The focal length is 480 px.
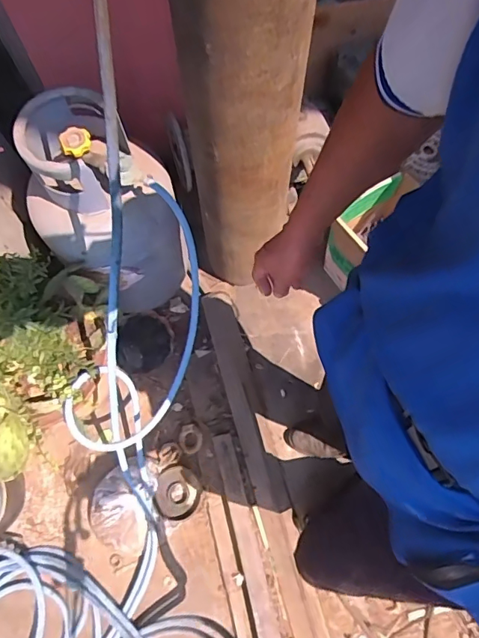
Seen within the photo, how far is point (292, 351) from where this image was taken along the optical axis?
1.384m

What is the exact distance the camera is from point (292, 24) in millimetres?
636

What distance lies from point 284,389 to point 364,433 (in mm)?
820

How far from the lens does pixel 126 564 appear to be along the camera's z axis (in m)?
1.232

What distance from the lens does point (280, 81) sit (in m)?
0.729

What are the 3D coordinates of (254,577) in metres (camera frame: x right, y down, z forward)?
(0.038, 0.632, 1.197)

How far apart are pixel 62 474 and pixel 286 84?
1.112 m

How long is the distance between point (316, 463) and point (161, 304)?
1.986ft

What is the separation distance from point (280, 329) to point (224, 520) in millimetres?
522

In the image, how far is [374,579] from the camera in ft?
1.969

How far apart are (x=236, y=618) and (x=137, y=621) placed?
240 millimetres

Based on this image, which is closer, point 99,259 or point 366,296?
point 366,296

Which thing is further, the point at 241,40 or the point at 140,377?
the point at 140,377

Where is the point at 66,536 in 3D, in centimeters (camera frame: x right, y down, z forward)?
(-44.4, 55.6, 125.3)

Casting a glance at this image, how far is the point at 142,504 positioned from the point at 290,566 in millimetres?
400

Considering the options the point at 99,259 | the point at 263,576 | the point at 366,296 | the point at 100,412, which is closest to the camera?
the point at 366,296

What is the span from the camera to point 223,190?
3.238 ft

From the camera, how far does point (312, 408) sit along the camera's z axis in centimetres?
133.6

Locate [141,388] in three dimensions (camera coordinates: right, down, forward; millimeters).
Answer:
(-277, 194, 1362)

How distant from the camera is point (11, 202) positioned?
127.2cm

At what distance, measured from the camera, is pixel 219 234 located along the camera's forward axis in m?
1.180

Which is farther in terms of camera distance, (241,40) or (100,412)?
(100,412)

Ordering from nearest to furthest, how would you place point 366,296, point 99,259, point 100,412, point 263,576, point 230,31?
point 366,296 → point 230,31 → point 99,259 → point 263,576 → point 100,412
